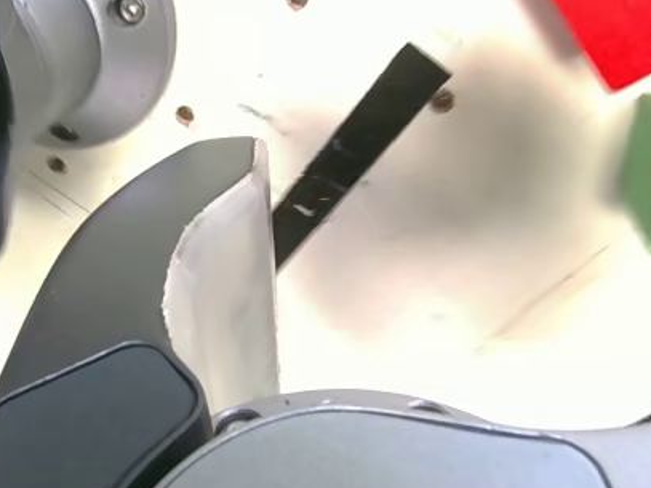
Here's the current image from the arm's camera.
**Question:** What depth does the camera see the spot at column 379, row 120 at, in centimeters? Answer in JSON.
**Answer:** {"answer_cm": 23.7}

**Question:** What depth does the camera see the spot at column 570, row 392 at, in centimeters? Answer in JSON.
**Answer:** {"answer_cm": 29.9}

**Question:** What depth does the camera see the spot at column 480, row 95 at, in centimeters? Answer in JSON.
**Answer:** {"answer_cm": 22.6}

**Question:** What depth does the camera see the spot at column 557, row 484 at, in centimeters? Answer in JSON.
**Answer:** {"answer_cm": 5.6}

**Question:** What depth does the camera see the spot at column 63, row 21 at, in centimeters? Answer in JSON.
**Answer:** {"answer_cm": 18.9}

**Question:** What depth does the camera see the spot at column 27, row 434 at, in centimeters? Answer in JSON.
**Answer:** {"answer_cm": 6.5}

